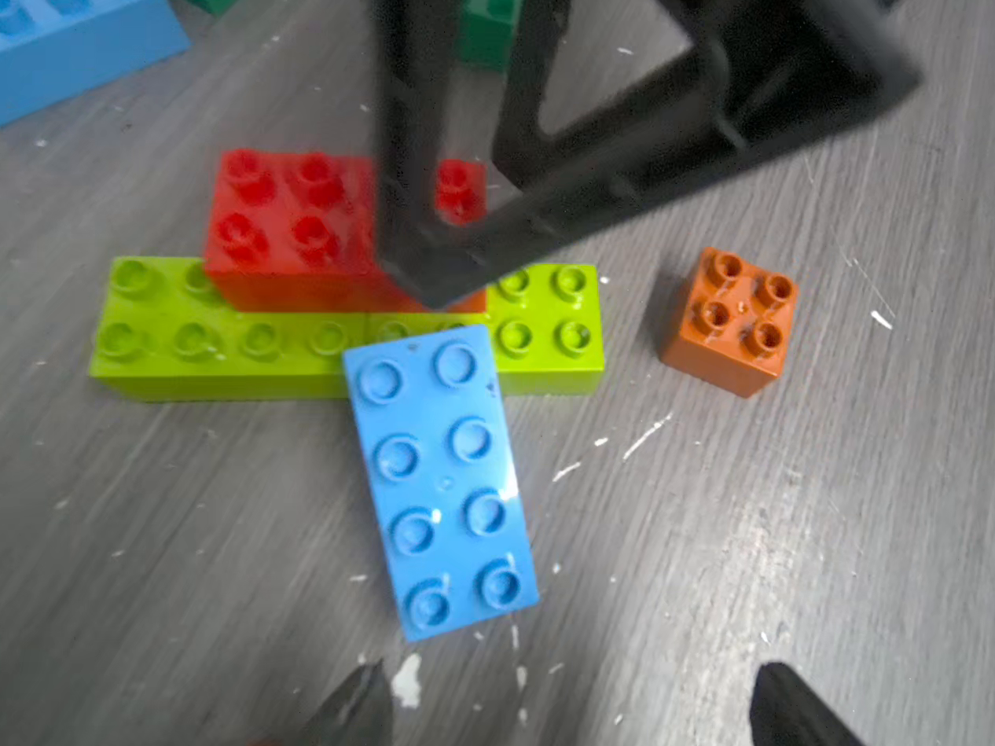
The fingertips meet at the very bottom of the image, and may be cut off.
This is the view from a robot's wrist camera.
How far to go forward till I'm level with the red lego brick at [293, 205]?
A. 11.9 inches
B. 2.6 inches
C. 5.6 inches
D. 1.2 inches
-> B.
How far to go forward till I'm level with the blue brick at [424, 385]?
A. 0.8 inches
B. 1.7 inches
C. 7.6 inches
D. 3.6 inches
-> B.
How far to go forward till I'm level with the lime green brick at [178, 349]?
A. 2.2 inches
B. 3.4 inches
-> A.
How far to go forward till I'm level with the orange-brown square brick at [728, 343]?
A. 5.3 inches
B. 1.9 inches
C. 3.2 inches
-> C.
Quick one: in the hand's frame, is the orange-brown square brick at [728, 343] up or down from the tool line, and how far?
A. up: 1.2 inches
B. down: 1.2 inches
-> A.
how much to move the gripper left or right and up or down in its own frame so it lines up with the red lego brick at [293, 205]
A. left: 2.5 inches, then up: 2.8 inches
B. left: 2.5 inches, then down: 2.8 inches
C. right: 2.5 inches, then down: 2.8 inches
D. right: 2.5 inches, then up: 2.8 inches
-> A.
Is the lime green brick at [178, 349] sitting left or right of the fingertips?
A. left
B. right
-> A.
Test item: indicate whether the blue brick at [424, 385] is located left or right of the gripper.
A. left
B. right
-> A.
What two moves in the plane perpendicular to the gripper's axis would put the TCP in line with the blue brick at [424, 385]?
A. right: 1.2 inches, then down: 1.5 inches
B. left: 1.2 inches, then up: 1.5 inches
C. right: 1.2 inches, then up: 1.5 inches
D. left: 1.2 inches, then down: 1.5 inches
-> B.
